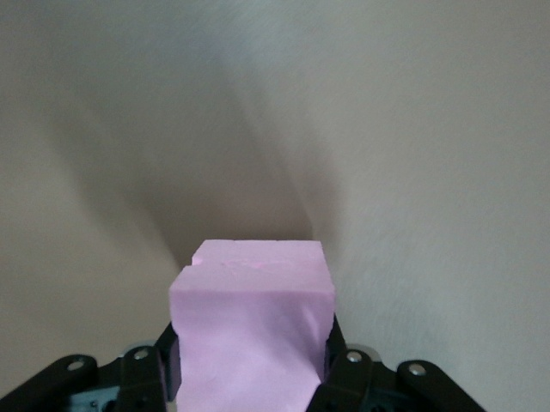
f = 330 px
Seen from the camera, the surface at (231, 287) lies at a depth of 12.2 cm.
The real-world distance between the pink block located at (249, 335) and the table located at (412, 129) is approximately 12.9 cm.
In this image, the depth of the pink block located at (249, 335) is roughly 12.4 cm.
